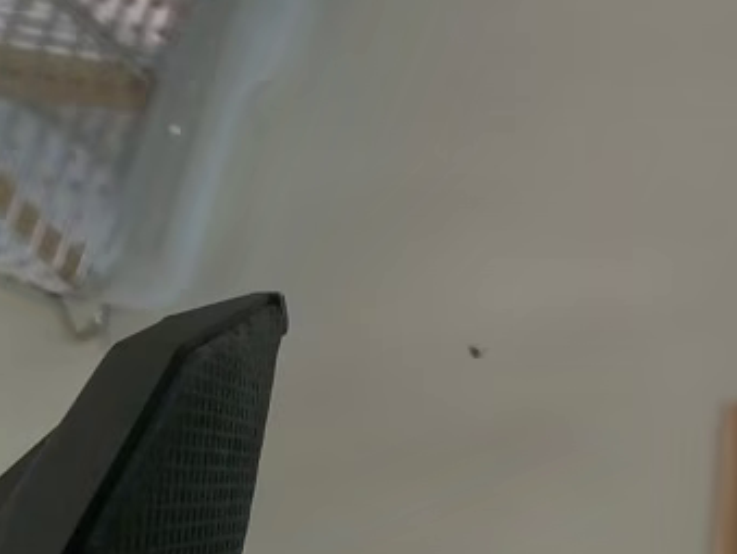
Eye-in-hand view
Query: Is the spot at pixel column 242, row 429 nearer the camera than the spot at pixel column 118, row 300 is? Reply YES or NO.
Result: YES
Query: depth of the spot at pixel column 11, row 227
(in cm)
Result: Roughly 25.6 cm
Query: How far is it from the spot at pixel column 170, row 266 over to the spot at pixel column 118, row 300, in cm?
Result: Roughly 1.7 cm
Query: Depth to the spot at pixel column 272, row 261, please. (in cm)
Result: Roughly 24.1 cm
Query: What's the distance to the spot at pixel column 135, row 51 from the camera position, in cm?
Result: Roughly 25.8 cm
